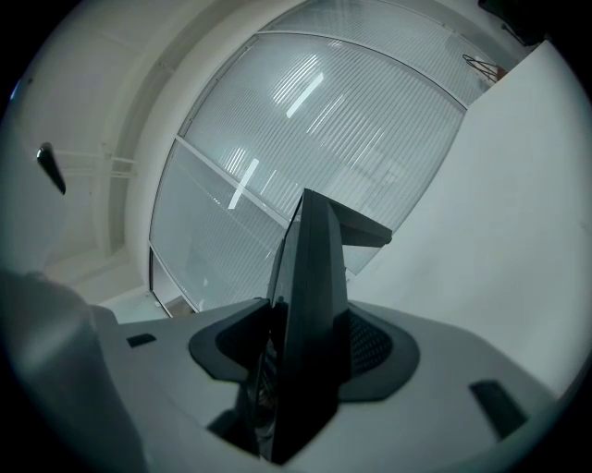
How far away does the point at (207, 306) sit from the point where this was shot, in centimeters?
86.8 cm
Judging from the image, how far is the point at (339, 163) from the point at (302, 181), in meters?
0.172 m
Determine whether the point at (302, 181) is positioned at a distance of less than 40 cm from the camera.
no
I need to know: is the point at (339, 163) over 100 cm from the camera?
no
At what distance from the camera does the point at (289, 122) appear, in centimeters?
52.7 cm
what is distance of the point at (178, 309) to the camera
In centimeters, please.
131.5 cm
